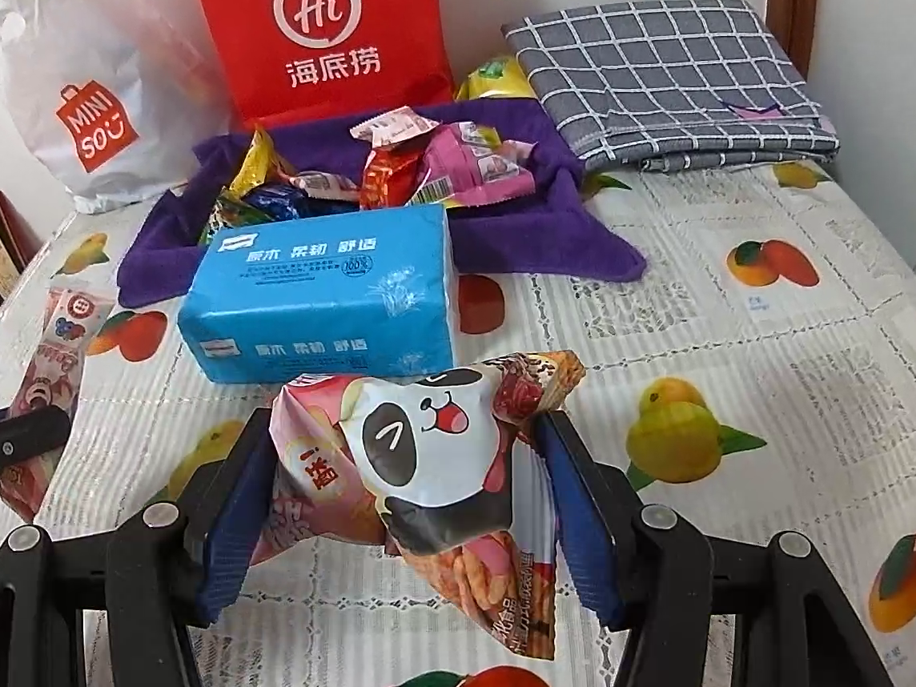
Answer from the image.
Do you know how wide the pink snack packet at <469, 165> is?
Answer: 0.074 m
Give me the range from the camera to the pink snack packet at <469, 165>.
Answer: 0.338 m
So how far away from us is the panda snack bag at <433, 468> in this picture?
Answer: 0.091 m
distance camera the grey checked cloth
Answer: 0.424 m
